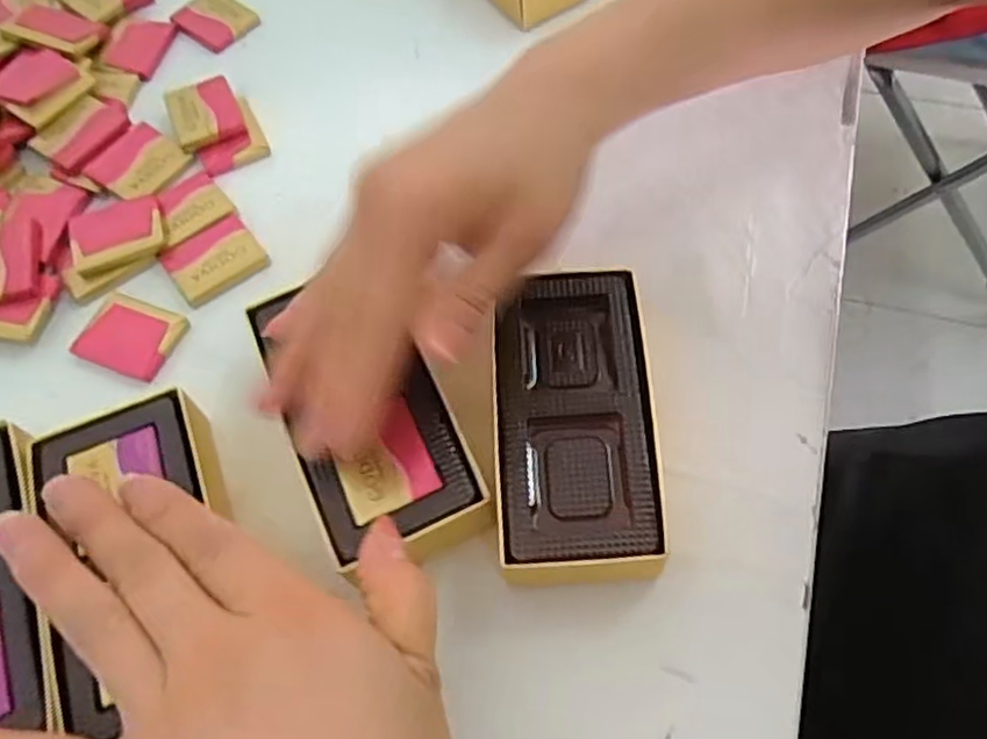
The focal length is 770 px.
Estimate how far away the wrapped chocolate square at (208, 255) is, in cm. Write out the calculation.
Endpoints: (174, 284), (255, 237)
Actual size ≈ 4.2 cm
Apparent size = √((255 - 174)² + (284 - 237)²) = 94 px
Depth = focal length × actual size / apparent size = 770 × 4.2 / 94 = 34.4 cm
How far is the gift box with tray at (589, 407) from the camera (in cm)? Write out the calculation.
Endpoints: (565, 273), (583, 579)
Actual size ≈ 11.5 cm
Apparent size = √((583 - 565)² + (579 - 273)²) = 307 px
Depth = focal length × actual size / apparent size = 770 × 11.5 / 307 = 28.8 cm
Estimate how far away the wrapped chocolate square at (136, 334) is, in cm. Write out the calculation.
Endpoints: (88, 322), (172, 353)
Actual size ≈ 3.8 cm
Apparent size = √((172 - 88)² + (353 - 322)²) = 90 px
Depth = focal length × actual size / apparent size = 770 × 3.8 / 90 = 32.5 cm
